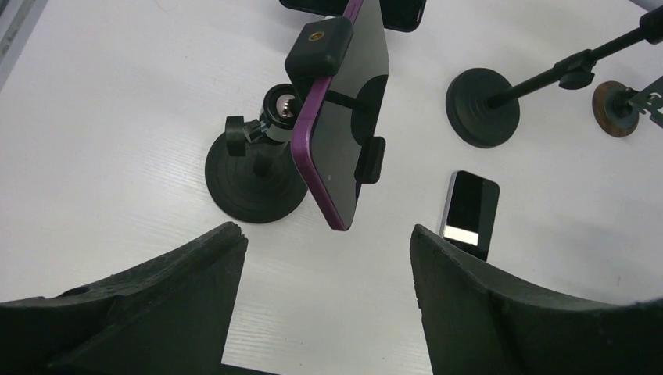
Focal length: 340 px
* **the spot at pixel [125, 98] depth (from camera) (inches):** 13.7
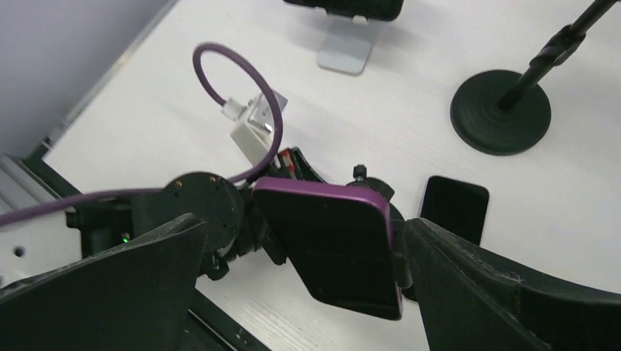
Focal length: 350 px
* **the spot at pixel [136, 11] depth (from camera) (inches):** 22.8
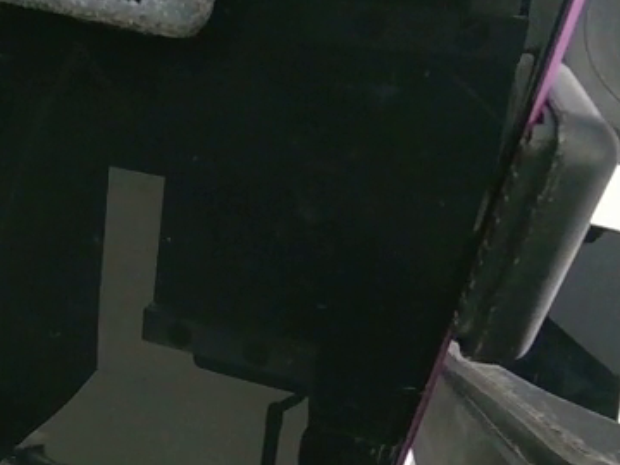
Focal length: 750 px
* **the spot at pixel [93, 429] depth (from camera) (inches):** 4.4
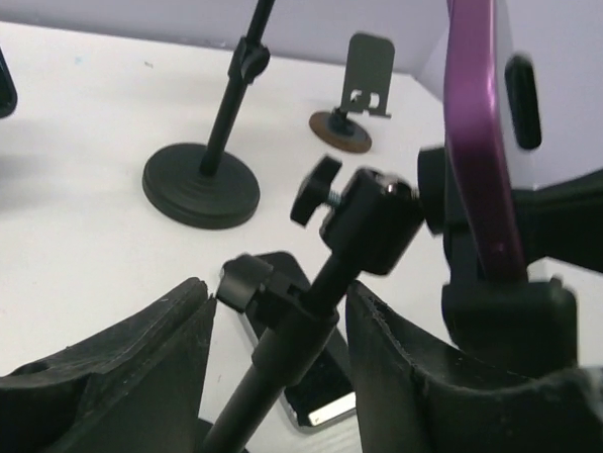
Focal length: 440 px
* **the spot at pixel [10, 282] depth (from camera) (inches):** 11.3
